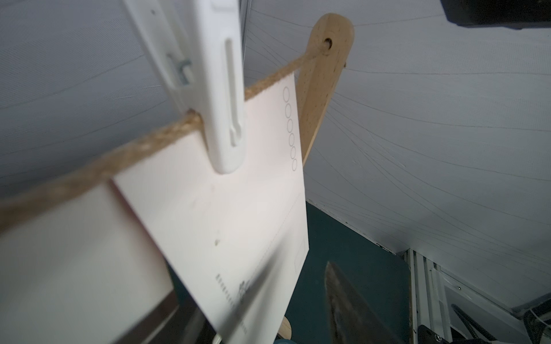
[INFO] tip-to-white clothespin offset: Left 0.6 in, up 3.4 in, back 0.3 in
